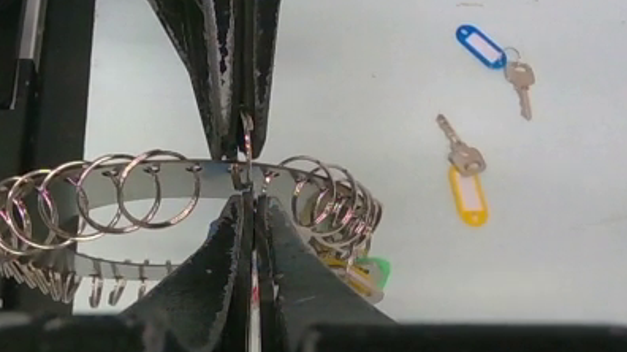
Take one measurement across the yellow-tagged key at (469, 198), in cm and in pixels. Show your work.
Actual size ≈ 3.6 cm
Opposite edges: (464, 177), (476, 226)
Size in the image = √((476 − 464)² + (226 − 177)²) = 50 px
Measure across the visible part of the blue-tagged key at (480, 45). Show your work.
Actual size ≈ 4.9 cm
Opposite edges: (458, 27), (504, 66)
Size in the image = √((504 − 458)² + (66 − 27)²) = 60 px
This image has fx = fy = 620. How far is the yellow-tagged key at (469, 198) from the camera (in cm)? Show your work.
Depth = focal length × actual size / size in the image = 620 × 3.6 / 50 = 44.6 cm
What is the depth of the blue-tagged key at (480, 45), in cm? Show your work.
Depth = focal length × actual size / size in the image = 620 × 4.9 / 60 = 50.6 cm
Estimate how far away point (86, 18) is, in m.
0.479
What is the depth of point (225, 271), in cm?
9.6
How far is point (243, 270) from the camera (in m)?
0.099
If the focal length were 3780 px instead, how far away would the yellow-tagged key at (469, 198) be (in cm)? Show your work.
Depth = focal length × actual size / size in the image = 3780 × 3.6 / 50 = 272.2 cm
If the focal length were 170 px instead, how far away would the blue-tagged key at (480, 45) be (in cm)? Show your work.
Depth = focal length × actual size / size in the image = 170 × 4.9 / 60 = 13.9 cm
